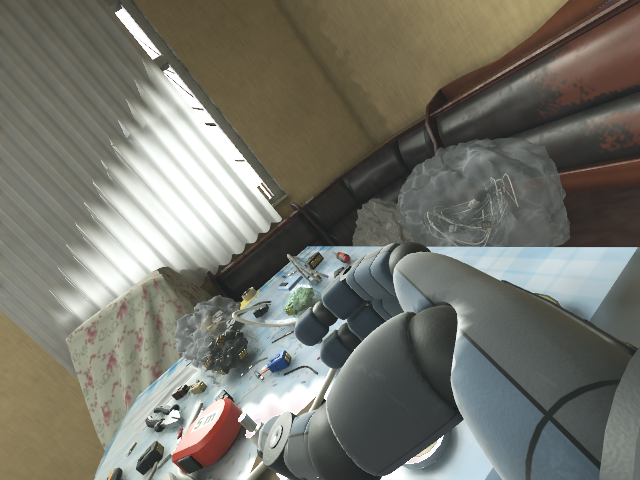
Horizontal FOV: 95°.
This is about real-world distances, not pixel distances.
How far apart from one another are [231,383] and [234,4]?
5.845 ft

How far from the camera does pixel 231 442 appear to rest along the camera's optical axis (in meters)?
0.313

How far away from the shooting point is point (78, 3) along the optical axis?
4.089ft

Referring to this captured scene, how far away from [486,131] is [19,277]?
6.121ft

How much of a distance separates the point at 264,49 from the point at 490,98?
1.194 meters

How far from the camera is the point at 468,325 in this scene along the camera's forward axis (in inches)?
2.39

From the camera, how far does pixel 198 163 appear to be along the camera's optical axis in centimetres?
139.7

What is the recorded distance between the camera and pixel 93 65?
1266 millimetres

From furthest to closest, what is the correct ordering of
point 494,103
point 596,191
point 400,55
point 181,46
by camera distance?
1. point 181,46
2. point 400,55
3. point 494,103
4. point 596,191

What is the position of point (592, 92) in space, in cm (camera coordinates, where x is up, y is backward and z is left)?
(32.8, -64.8, -60.6)

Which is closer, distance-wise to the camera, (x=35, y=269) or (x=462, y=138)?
(x=462, y=138)

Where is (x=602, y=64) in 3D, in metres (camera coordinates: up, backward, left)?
(0.365, -0.606, -0.588)

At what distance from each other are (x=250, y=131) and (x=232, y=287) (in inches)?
31.79

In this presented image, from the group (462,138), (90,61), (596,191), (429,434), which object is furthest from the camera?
(90,61)

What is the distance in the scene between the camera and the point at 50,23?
1236 millimetres

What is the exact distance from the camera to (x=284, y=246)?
1.404m

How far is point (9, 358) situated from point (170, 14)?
172.7cm

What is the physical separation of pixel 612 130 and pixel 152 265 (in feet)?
5.308

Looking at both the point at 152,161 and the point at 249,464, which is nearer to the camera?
the point at 249,464

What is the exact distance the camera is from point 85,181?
1278mm

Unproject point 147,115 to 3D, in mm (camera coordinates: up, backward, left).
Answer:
(566, -1324, 784)

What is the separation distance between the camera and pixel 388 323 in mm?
76

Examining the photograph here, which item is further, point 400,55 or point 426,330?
point 400,55
